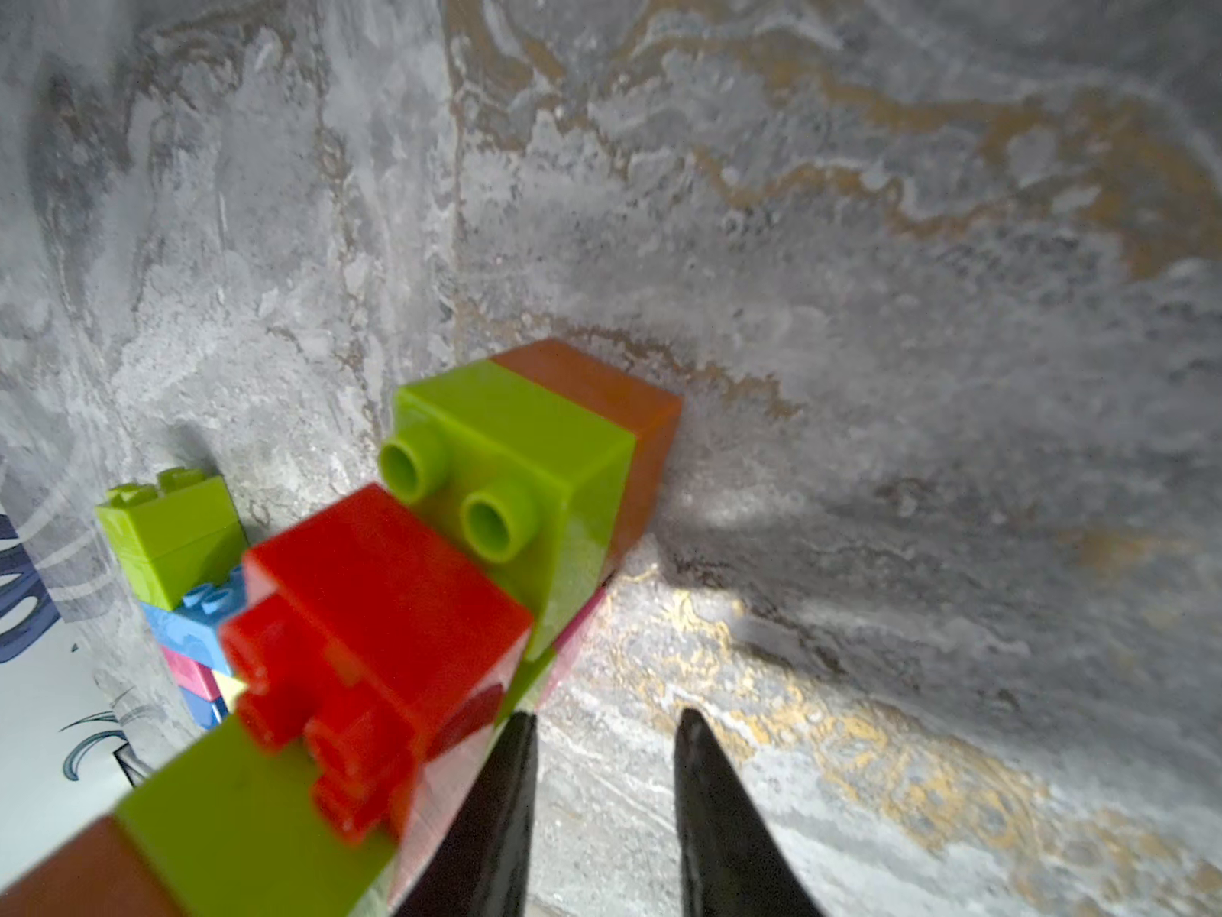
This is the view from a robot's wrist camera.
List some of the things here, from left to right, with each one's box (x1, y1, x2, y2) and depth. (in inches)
- green toy block: [96, 468, 240, 559]; 7.5 in
- green toy block: [115, 718, 396, 917]; 2.6 in
- green toy block: [118, 523, 247, 610]; 7.2 in
- blue toy block: [141, 567, 246, 676]; 7.1 in
- red toy block: [160, 645, 221, 702]; 7.9 in
- blue toy block: [179, 686, 229, 730]; 8.1 in
- red toy block: [220, 484, 533, 841]; 2.4 in
- green toy block: [379, 361, 636, 659]; 2.6 in

